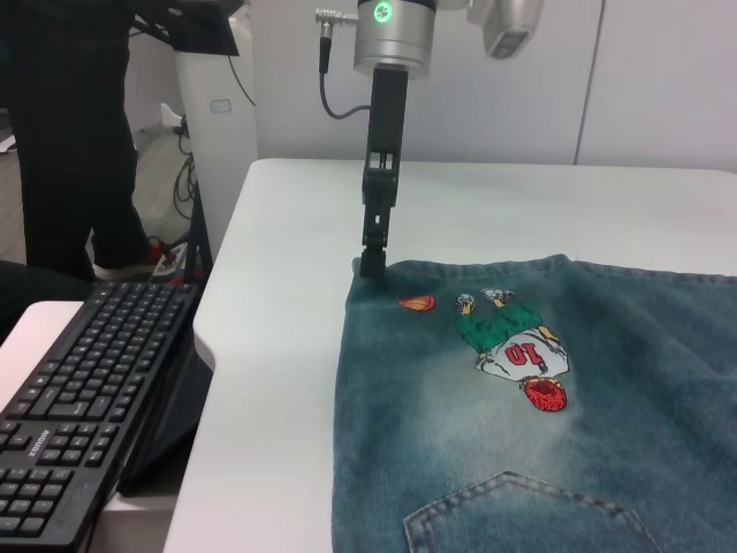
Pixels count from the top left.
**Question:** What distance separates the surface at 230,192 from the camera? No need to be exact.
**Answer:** 165cm.

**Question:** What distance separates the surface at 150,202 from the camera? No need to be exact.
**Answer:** 241cm.

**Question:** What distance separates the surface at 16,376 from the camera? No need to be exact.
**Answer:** 75cm.

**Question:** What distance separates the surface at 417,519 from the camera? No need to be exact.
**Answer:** 36cm.

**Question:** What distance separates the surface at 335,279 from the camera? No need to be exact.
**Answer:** 60cm.

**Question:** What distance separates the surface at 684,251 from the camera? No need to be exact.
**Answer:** 64cm.

